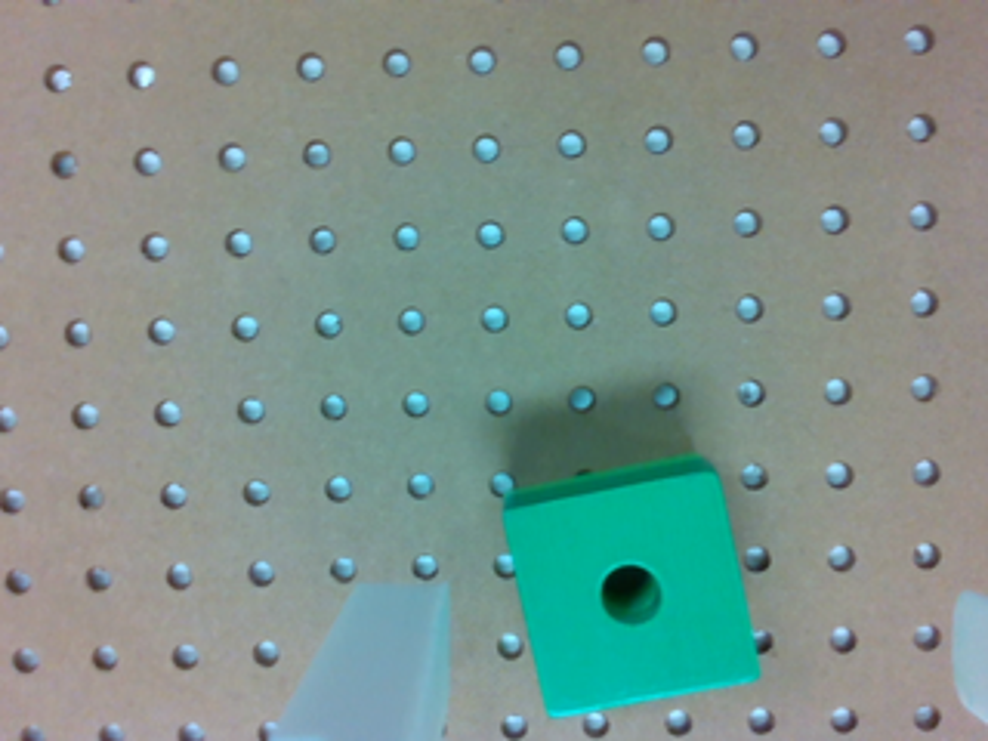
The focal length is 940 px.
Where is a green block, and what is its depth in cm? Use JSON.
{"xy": [625, 560], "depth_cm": 25.2}
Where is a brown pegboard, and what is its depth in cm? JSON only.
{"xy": [875, 84], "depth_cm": 26.9}
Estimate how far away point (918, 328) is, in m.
0.275
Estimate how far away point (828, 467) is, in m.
0.279
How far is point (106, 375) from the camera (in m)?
0.283
